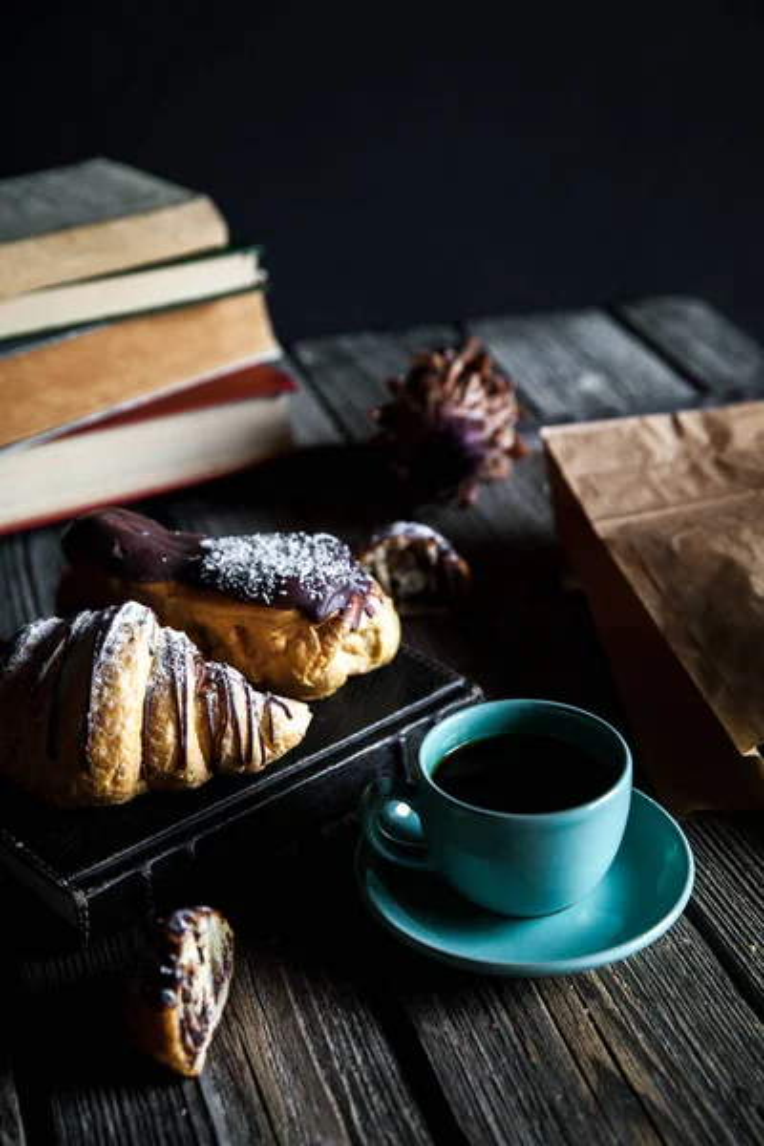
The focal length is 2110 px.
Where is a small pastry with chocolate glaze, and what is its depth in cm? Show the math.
Position in the image: (239, 598)
Opposite edges: (63, 545), (400, 640)
Span in pixels = sqrt((400 - 63)^2 + (640 - 545)^2) = 350 px
Actual span: about 13.5 cm
Depth = focal length * actual span / span in pixels = 2110 * 13.5 / 350 = 81.4 cm
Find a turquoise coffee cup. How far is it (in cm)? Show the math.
Position in the image: (507, 837)
Opposite edges: (361, 827), (629, 803)
Span in pixels = sqrt((629 - 361)^2 + (827 - 803)^2) = 269 px
Actual span: about 9.1 cm
Depth = focal length * actual span / span in pixels = 2110 * 9.1 / 269 = 71.4 cm
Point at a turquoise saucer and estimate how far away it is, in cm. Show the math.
Position in the image: (543, 938)
Opposite edges: (386, 927), (692, 885)
Span in pixels = sqrt((692 - 386)^2 + (927 - 885)^2) = 309 px
Actual span: about 10.7 cm
Depth = focal length * actual span / span in pixels = 2110 * 10.7 / 309 = 73.1 cm
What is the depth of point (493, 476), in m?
1.04
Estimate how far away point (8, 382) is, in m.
0.99
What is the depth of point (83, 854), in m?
0.73
